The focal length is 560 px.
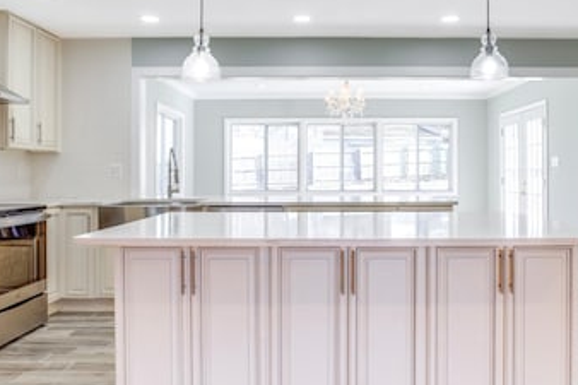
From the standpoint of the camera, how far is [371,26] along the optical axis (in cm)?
466

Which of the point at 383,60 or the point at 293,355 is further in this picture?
the point at 383,60

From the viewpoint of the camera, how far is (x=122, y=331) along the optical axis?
8.05ft

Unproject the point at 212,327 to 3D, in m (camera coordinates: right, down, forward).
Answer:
(-0.32, 0.57, 2.43)

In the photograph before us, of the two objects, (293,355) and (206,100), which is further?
(206,100)

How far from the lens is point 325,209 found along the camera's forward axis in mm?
4926

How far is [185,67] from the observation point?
2857 mm

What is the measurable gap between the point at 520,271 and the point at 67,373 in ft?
8.36

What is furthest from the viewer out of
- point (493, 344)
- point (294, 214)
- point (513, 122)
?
point (513, 122)

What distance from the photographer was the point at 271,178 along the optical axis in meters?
9.15

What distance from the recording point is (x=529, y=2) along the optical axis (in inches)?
155

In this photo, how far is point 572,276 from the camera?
7.60 feet

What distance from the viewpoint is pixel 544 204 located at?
263 inches

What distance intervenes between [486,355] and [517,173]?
5890 millimetres

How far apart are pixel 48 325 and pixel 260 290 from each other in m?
2.67

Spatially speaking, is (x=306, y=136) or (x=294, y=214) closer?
(x=294, y=214)

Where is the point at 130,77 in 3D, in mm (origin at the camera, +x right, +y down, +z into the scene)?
(-1428, -1048, 5186)

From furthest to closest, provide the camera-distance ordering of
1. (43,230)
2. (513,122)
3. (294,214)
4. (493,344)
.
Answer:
(513,122) > (43,230) > (294,214) > (493,344)

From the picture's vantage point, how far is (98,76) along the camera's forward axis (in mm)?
5216

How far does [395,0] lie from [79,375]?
3.16 meters

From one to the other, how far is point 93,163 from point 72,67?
2.93 feet

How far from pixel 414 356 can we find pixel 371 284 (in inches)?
13.9

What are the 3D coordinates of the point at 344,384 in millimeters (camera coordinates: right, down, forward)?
(241, 813, 2409)
